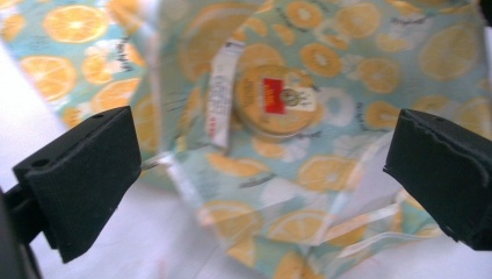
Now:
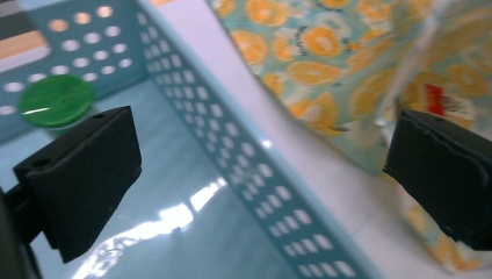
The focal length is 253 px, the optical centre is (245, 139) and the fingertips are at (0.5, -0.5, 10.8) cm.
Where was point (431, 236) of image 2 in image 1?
[265, 268]
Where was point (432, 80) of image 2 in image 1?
[271, 73]
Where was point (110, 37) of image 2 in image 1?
out of view
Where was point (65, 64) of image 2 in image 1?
out of view
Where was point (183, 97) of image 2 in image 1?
out of view
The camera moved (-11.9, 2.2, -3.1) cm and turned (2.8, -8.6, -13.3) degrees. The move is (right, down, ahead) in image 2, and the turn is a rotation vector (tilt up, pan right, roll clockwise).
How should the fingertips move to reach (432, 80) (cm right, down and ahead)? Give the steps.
Same point in image 1: (271, 73)
Lens distortion: small
Without the rotation = (271, 73) rotated by (-2.8, 8.6, 13.3) degrees = (323, 96)
Parallax in x = 323 - 432 = -109 px
Pixels from centre = 323 - 245 = 78 px
Depth = (focal length × move right - pixels from centre × move ahead) / parallax = (253 × (-11.9) - 78 × (-3.1)) / (-109) = (-3010.7 - (-241.8)) / (-109) = -2768.9 / (-109) = 25.4 cm
Right of the camera = (x - centre x) × depth / focal length = (432 - 245) × 25.4 / 253 = 18.8 cm
Down from the camera = (y - centre y) × depth / focal length = (80 - 139) × 25.4 / 253 = -5.9 cm
Offset = (right, down, depth) - fingertips = (18.8, -5.9, 25.4) - (0.5, -0.5, 10.8) = (18.3, -5.4, 14.6) cm
Between the fingers? no
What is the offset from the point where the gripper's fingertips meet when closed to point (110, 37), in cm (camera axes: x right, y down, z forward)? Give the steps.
Same point in image 1: out of view, so can't triangulate
Depth ≈ 18.7 cm
Right of the camera = (x - centre x) × depth / focal length = (110 - 245) × 18.7 / 253 = -10.0 cm
Down from the camera = (y - centre y) × depth / focal length = (37 - 139) × 18.7 / 253 = -7.5 cm
Offset = (right, down, depth) - fingertips = (-10.0, -7.5, 18.7) - (0.5, -0.5, 10.8) = (-10.5, -7.0, 7.9) cm
Between the fingers? no
